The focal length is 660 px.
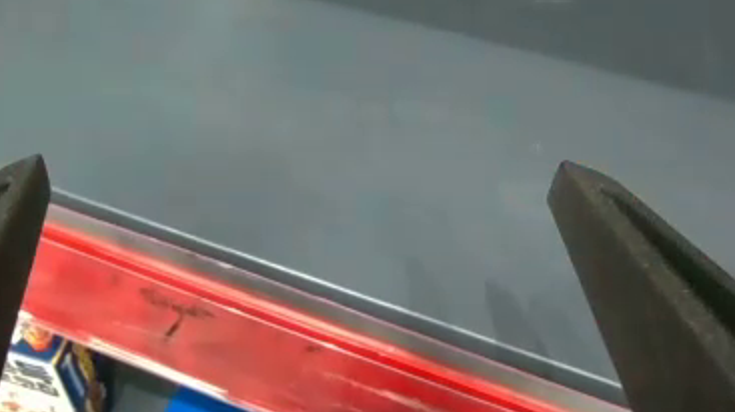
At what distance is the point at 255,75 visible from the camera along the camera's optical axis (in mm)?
235

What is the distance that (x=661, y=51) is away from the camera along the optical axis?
0.912 ft

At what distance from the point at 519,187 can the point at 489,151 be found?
1.6 centimetres

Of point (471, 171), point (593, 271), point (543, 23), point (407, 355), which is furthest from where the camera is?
point (543, 23)

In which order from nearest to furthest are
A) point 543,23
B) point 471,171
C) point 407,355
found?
point 407,355
point 471,171
point 543,23

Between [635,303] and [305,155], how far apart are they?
0.13 meters

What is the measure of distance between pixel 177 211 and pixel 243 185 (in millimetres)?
22

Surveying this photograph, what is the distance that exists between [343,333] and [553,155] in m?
0.10

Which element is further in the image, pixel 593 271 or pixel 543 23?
pixel 543 23

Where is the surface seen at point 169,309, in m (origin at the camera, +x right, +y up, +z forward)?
(-0.057, -0.030, 0.185)

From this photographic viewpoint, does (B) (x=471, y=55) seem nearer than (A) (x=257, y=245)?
No

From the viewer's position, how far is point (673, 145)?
0.24 m

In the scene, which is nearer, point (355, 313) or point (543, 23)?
point (355, 313)

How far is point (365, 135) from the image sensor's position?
22.3 centimetres

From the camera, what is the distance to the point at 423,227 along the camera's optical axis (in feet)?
0.66

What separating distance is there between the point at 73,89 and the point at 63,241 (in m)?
0.06

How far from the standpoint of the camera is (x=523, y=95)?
24.8 cm

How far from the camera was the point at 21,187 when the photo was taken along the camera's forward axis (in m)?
0.10

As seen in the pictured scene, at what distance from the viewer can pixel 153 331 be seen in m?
0.19

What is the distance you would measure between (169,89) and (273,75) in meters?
0.04

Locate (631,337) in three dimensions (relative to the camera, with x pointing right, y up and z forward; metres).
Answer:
(0.038, -0.019, 0.107)

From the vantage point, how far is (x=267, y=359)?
0.19m

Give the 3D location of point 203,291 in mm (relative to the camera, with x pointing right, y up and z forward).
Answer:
(-46, -23, 178)
